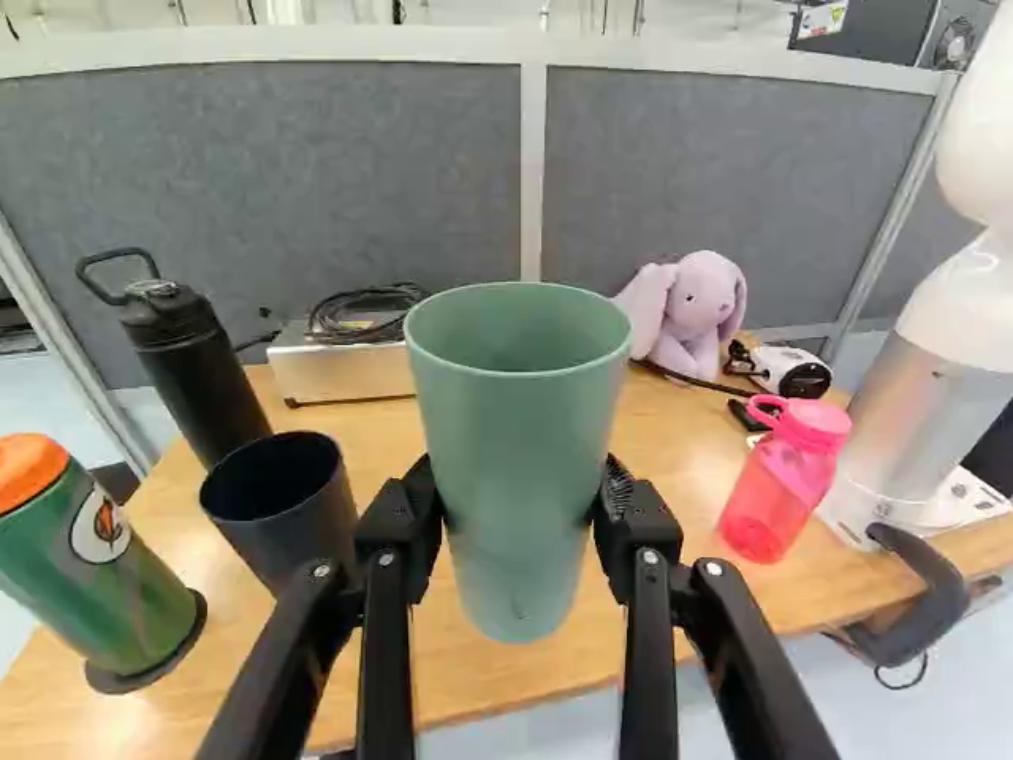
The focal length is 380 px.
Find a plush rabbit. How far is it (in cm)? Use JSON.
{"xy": [690, 315], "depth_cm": 60.5}
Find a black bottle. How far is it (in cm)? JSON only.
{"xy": [198, 366], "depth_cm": 34.2}
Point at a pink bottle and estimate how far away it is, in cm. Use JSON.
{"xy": [784, 477], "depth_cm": 33.3}
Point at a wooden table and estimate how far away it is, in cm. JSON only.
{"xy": [716, 594], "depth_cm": 11.0}
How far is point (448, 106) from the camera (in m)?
0.59
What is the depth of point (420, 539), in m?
0.13
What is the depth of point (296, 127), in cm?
56.2
